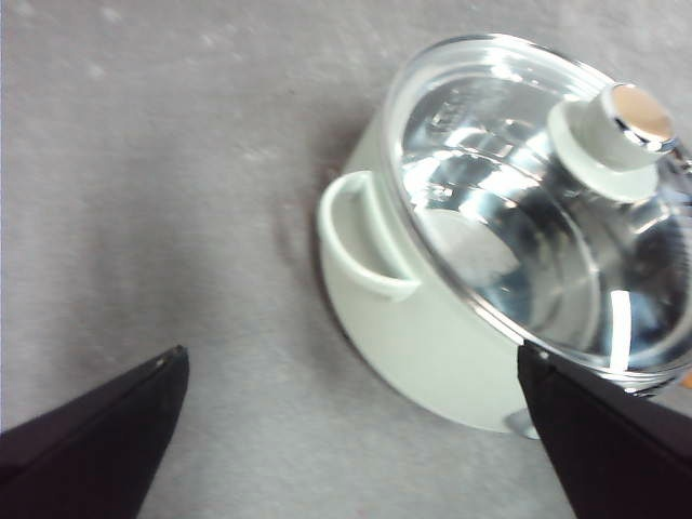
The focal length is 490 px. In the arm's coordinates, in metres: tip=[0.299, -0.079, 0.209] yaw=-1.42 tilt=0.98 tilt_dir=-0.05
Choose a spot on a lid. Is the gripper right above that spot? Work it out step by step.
Lid: pixel (541, 205)
Going straight down, the gripper lands at: (258, 485)
Gap right in the image ≈ 0.204 m
Gap up in the image ≈ 0.214 m
Image right, in the arm's axes = (cos(yaw), sin(yaw)) = (cos(-1.42), sin(-1.42)) = (0.150, -0.989)
Image up, in the arm's axes = (-sin(yaw), cos(yaw)) = (0.989, 0.150)
Move = gap right × image right + gap up × image up = 0.204 × (0.150, -0.989) + 0.214 × (0.989, 0.150) = (0.242, -0.170) m
Goal = tip + move = (0.299, -0.079) + (0.242, -0.170) = (0.541, -0.249) m
Length of the move = √(0.242² + (-0.170)²) = 0.296 m
Lined up (within 0.02 m)? 0.296 ≥ 0.02, so no
